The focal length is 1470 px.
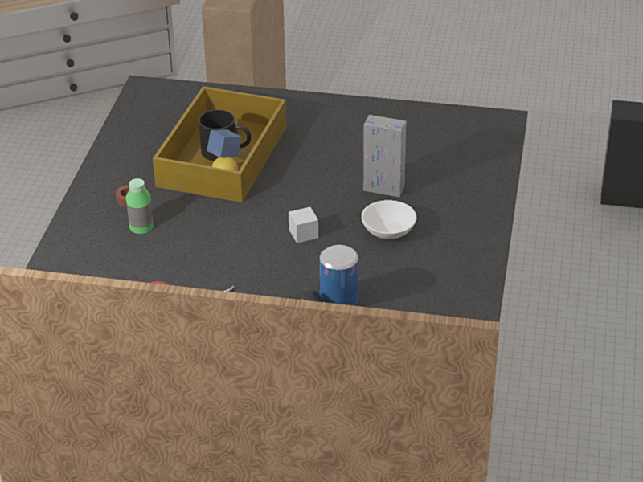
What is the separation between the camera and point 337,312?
2564mm

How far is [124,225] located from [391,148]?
1.920 ft

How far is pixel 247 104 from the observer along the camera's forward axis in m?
3.367

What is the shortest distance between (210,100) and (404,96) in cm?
176.9

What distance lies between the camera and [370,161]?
10.274 ft

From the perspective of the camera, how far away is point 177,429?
2824 millimetres

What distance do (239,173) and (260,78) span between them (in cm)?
146.2

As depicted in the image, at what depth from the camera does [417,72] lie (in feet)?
17.023

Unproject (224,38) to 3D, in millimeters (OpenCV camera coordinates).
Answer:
(-286, -597, 4354)

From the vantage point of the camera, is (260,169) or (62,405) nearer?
(62,405)

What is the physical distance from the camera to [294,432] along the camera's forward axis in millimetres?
2770

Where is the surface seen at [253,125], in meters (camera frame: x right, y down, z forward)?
(-0.156, -0.265, 3.383)

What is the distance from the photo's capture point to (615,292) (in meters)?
4.241

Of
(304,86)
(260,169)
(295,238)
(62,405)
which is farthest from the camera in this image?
(304,86)

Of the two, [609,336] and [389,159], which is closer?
[389,159]

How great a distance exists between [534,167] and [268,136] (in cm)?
167.9

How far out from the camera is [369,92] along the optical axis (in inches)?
200.39
